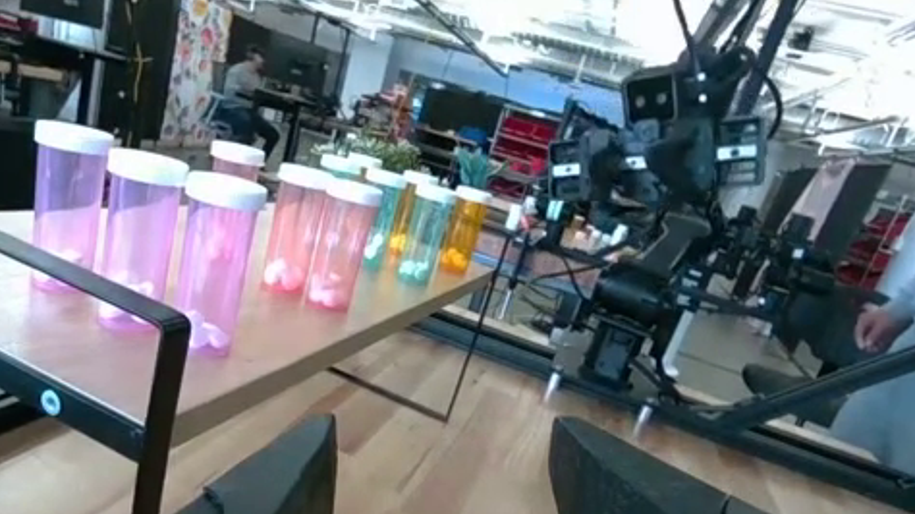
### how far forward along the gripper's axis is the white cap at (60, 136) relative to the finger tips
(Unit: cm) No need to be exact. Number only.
14

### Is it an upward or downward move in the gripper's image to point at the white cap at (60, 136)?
up

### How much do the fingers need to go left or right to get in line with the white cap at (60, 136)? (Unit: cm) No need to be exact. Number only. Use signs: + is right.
-13

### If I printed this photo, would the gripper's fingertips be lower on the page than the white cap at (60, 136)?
yes

